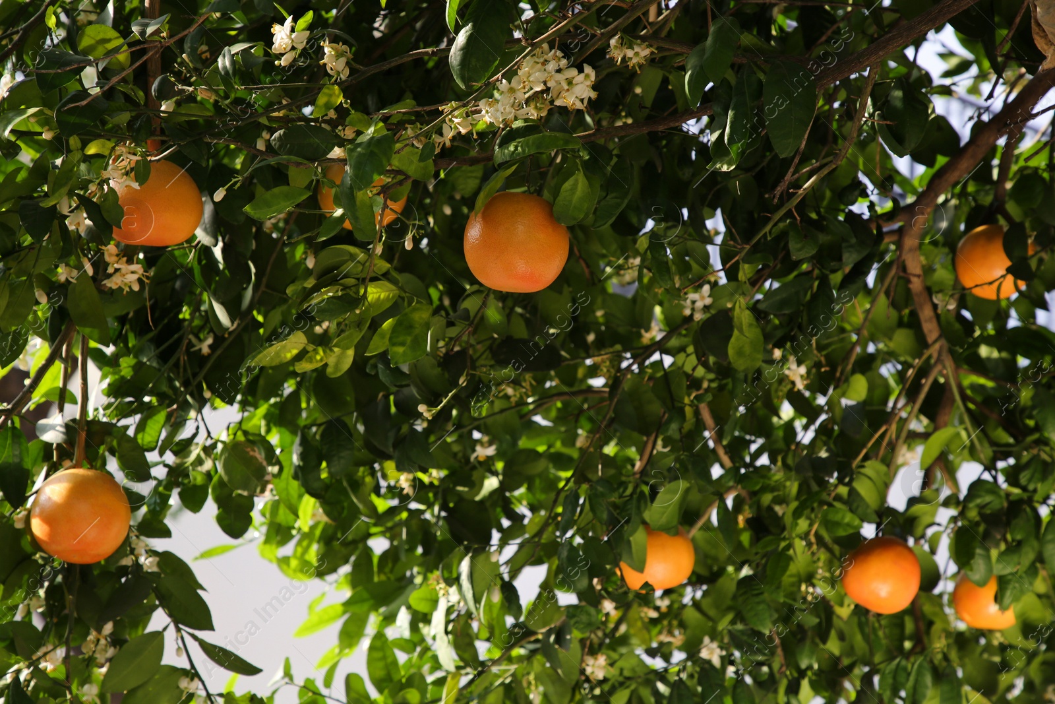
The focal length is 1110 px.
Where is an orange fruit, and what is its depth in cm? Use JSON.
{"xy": [516, 243], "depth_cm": 104.5}
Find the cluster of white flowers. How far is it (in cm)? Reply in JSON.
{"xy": [527, 95], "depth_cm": 94.5}
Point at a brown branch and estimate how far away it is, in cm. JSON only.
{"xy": [82, 404], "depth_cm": 121.7}
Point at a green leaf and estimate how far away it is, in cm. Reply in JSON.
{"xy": [788, 105], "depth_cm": 93.6}
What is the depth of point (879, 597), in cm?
139.8
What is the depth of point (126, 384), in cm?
138.2
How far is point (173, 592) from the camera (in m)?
1.31
